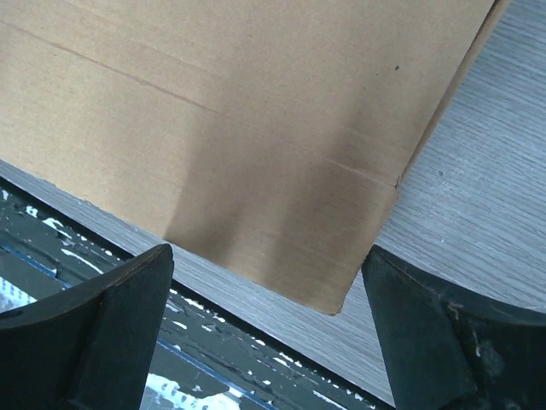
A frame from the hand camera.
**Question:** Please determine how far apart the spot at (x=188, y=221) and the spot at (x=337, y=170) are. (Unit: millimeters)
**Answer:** Estimated: 65 mm.

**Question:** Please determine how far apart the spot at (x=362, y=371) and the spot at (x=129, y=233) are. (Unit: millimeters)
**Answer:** Estimated: 211 mm.

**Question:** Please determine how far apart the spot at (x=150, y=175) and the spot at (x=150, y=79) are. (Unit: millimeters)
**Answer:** Estimated: 38 mm.

